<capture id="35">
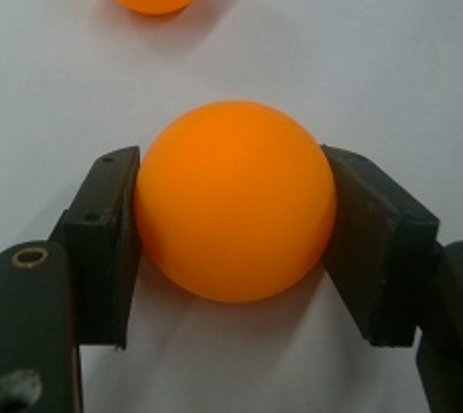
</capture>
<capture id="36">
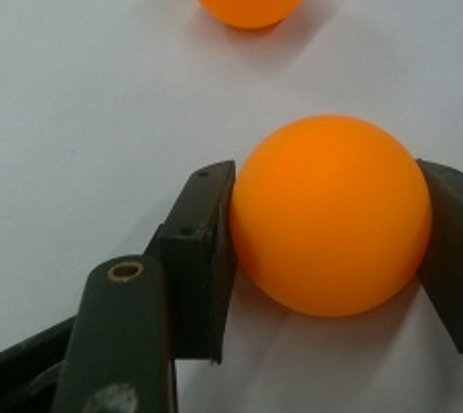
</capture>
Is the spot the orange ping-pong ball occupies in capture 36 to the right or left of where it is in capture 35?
right

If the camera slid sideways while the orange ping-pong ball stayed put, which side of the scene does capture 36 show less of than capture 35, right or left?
right

